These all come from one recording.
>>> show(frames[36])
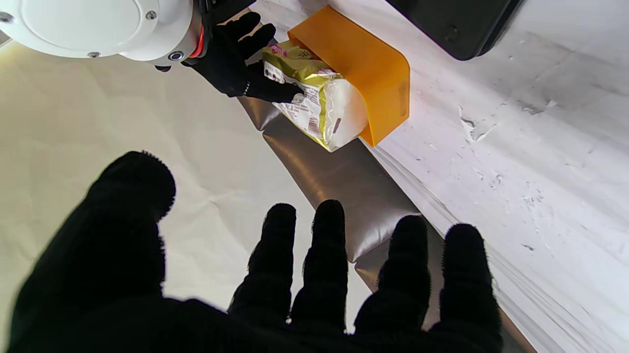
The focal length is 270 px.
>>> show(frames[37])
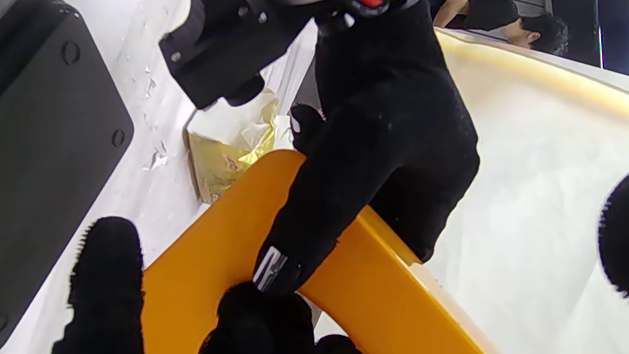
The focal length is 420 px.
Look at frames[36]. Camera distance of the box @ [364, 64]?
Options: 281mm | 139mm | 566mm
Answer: 281mm
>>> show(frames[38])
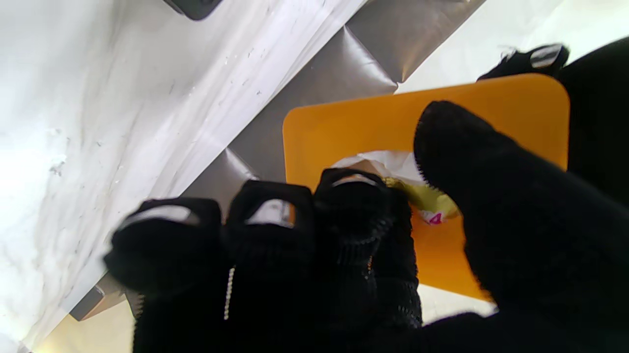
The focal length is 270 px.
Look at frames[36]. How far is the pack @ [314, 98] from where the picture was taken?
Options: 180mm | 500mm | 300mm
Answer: 300mm
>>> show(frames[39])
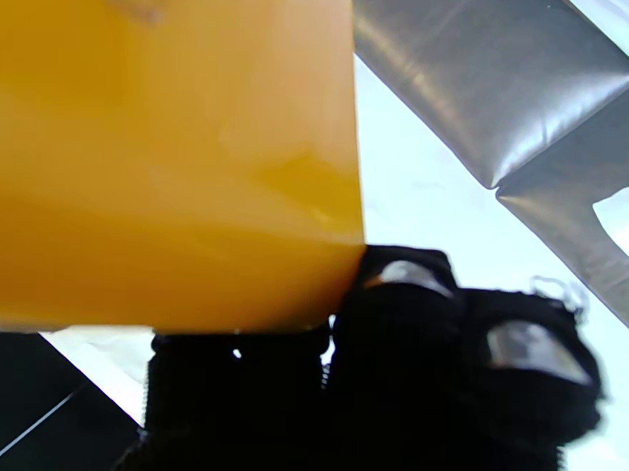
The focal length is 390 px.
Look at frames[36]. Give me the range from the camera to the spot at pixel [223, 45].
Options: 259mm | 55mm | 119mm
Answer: 259mm
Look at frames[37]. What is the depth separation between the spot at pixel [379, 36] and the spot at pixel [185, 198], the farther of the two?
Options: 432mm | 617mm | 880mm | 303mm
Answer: 303mm
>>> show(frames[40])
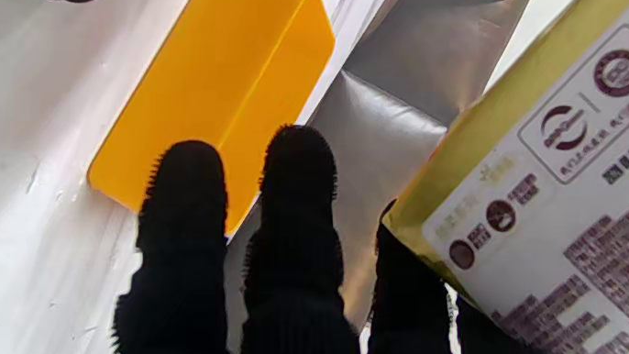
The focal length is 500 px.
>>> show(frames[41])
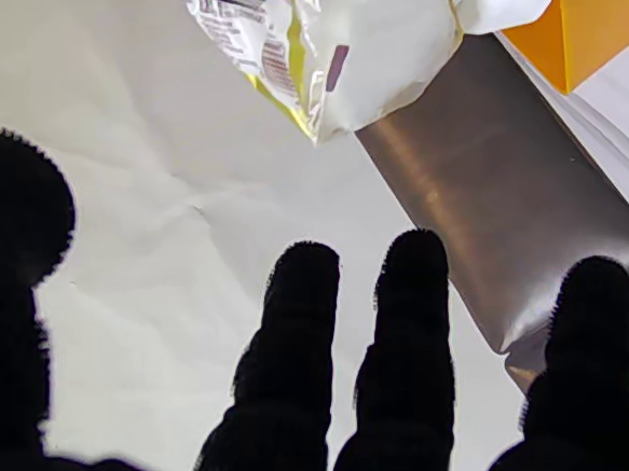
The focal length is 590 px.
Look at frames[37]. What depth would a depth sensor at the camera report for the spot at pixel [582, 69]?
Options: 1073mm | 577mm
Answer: 1073mm
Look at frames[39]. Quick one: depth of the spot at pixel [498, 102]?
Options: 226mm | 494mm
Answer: 494mm
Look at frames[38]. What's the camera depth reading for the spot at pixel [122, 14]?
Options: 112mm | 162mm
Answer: 162mm
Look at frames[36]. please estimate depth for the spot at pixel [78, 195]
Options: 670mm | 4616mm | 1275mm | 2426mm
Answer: 670mm
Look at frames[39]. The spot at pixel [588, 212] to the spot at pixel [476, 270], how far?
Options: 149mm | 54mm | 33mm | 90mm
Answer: 149mm
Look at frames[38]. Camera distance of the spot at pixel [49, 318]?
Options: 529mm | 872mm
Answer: 529mm
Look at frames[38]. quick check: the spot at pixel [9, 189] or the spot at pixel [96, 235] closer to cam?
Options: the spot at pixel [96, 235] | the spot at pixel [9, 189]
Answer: the spot at pixel [9, 189]
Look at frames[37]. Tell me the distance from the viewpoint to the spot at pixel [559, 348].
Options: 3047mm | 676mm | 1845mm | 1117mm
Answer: 676mm
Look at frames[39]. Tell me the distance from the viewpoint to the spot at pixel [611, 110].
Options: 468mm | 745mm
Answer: 468mm
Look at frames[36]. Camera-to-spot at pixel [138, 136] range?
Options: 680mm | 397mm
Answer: 680mm
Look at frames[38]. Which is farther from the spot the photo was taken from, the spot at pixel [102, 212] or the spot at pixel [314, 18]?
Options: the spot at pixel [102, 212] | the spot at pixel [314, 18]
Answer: the spot at pixel [314, 18]
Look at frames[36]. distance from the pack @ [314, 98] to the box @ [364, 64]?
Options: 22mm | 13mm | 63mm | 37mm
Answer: 63mm
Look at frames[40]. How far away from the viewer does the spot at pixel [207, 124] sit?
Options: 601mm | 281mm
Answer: 281mm
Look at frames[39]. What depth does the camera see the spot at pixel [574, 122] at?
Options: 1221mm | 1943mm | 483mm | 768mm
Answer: 483mm
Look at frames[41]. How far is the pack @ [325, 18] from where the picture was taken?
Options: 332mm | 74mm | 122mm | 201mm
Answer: 201mm
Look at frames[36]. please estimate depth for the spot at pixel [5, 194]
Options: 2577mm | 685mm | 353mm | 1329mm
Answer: 685mm
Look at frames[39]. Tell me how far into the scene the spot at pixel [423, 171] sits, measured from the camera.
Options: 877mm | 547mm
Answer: 547mm
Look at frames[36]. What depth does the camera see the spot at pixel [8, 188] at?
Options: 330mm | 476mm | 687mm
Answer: 687mm
